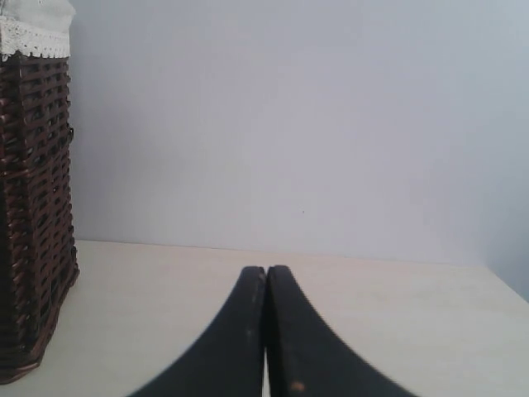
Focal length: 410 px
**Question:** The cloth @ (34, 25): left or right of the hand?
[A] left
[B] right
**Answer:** A

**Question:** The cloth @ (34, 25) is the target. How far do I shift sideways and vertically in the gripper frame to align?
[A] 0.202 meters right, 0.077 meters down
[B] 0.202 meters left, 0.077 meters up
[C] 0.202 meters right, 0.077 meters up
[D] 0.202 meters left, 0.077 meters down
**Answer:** B

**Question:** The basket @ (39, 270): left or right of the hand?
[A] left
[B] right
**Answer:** A

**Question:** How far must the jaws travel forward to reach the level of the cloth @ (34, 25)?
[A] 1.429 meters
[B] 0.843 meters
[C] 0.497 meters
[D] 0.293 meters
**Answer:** D

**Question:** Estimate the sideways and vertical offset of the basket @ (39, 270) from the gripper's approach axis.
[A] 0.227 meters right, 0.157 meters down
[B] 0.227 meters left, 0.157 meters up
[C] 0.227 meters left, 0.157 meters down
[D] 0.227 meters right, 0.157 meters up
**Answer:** C

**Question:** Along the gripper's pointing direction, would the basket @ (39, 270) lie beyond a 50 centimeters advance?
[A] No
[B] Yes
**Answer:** A

